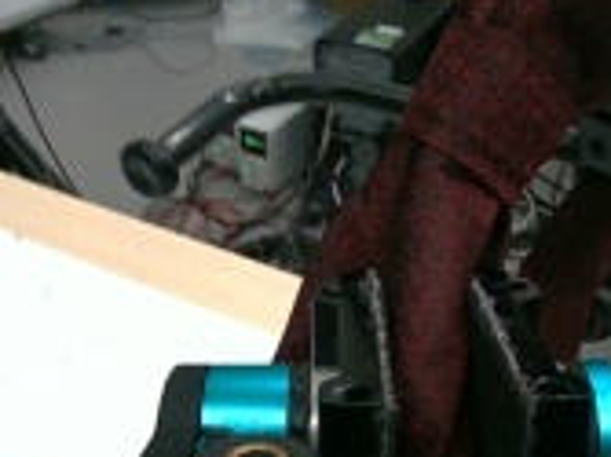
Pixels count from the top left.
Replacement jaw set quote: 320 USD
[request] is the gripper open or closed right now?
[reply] It's open, with a clear gap between the two black jaws.
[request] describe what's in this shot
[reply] A wrist view of a black gripper with blue-green parts near dark red fabric, beside a white tabletop with a light wood edge, with a black curved bar, boxes and tangled wires behind.
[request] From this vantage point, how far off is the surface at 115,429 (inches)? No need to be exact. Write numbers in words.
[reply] fourteen inches
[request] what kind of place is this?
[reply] It looks like a cluttered workshop or lab, with cables and equipment behind a white-topped table.
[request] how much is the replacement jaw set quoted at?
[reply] It's quoted at 320 USD.
